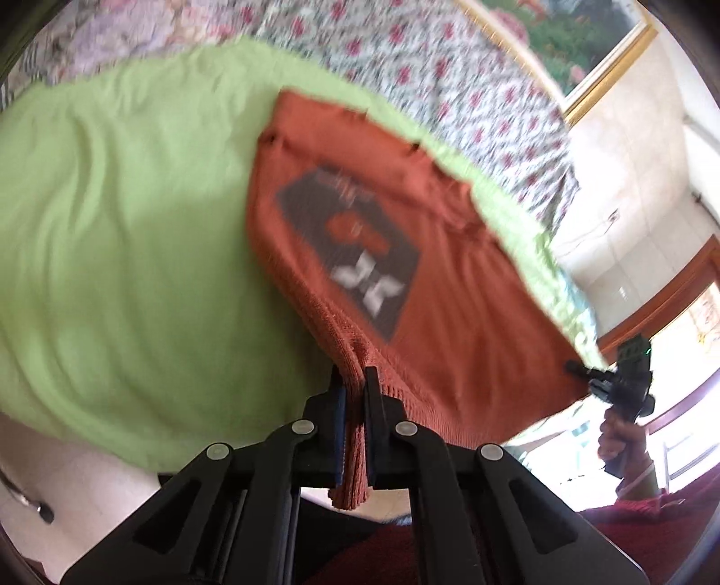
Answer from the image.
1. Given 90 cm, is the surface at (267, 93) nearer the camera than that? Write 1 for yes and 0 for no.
1
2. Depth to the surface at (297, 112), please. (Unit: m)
0.347
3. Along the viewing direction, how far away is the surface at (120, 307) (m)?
0.116
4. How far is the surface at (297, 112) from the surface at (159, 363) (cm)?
39.5
